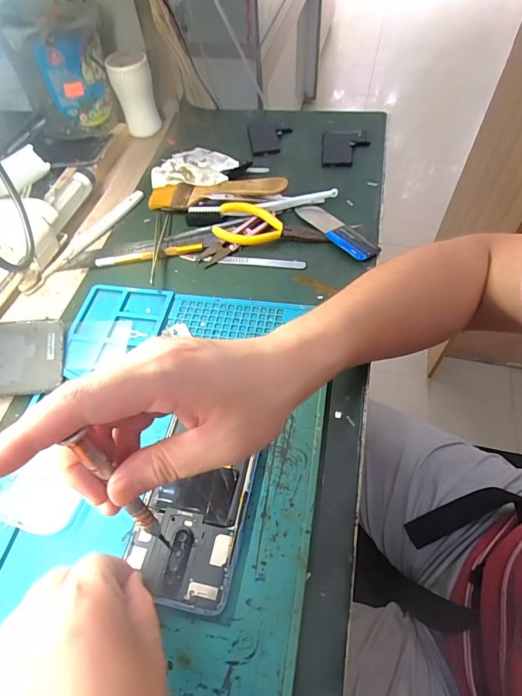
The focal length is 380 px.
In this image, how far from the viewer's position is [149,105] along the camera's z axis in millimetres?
547

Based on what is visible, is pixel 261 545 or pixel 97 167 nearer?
pixel 261 545

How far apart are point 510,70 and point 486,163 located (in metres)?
0.167

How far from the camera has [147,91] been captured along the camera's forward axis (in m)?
0.540

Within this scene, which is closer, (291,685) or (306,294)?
(291,685)

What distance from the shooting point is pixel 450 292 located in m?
0.291

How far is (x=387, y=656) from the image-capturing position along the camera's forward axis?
361 millimetres

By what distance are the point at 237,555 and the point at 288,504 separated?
49 mm

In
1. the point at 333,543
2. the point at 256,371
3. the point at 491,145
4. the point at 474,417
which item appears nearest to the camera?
the point at 256,371

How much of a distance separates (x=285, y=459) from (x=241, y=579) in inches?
3.43

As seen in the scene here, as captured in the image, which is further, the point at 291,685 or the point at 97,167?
the point at 97,167

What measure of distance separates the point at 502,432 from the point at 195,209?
1114 millimetres

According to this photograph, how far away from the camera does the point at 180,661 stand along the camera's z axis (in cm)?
20.7

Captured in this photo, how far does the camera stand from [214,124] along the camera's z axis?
0.574m

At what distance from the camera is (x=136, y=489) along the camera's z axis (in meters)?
0.173

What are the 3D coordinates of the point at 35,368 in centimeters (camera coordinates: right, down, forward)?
(-20.0, 2.0, 33.0)

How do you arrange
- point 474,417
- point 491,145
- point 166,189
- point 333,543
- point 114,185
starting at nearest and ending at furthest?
point 333,543 < point 166,189 < point 114,185 < point 491,145 < point 474,417

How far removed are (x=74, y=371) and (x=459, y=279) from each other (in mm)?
329

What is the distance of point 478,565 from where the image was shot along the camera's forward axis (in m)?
0.372

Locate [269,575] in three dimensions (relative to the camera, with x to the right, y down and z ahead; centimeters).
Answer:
(0.6, 15.0, 23.2)

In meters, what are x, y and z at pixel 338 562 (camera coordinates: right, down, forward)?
(0.051, 0.143, 0.235)

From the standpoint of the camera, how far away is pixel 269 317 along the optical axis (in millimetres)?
361

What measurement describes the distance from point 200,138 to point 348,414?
1.461 ft
